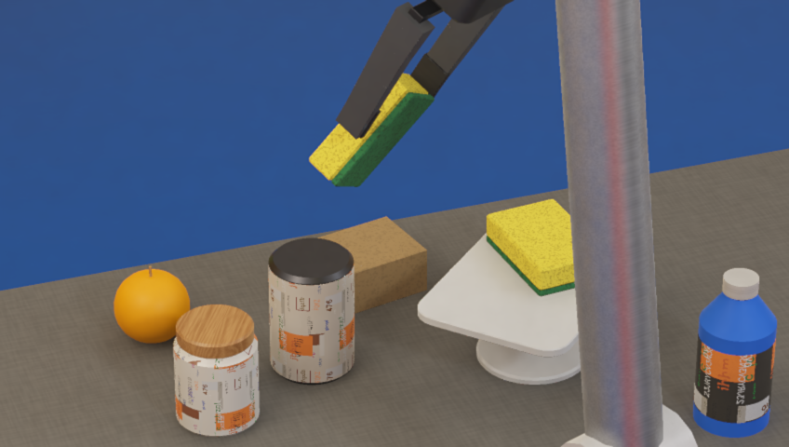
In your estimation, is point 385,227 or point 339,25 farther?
point 339,25

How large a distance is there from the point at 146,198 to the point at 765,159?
137.5 cm

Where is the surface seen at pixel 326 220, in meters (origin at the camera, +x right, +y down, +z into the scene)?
(-0.094, -0.004, 4.034)

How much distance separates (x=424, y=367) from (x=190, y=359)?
237mm

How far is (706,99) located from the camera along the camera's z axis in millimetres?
4338

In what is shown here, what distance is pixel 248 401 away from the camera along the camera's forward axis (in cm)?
248.3

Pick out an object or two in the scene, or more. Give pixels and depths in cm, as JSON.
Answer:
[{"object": "can", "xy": [312, 311], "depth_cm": 251.8}, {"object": "bottle", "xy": [735, 359], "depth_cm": 245.5}]

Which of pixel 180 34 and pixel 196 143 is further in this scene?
pixel 180 34

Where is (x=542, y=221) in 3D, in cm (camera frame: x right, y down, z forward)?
(13.1, -0.2, 258.9)

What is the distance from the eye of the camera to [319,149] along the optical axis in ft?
7.419

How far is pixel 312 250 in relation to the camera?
2.543 metres

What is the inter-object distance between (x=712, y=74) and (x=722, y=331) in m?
1.992

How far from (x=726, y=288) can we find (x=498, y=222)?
238 millimetres

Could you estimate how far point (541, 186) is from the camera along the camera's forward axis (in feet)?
13.501

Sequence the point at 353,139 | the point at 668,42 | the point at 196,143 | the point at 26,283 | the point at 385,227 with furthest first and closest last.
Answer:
the point at 668,42
the point at 196,143
the point at 26,283
the point at 385,227
the point at 353,139

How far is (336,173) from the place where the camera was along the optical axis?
7.411 feet

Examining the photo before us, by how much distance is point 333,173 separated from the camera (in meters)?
2.258

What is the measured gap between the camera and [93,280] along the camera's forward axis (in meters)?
2.708
